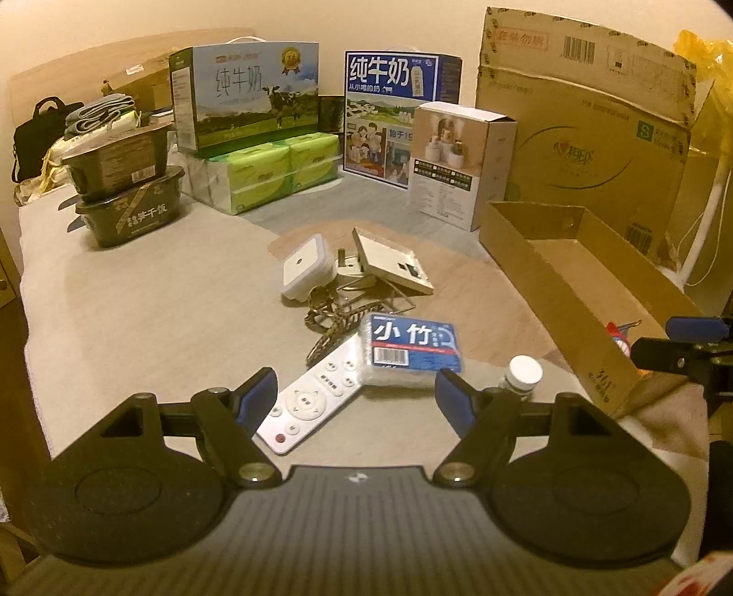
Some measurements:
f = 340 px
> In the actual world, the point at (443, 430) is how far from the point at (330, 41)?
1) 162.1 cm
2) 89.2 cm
1) 162.1 cm
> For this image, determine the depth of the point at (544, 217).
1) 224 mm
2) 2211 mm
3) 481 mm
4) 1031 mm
3) 481 mm
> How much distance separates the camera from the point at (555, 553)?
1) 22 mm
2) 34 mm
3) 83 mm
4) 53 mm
2) 34 mm
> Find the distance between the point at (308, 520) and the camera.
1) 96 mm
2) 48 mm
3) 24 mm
2) 48 mm
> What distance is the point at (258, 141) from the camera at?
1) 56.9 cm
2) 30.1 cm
1) 56.9 cm
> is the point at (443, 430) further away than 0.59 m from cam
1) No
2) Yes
1) No
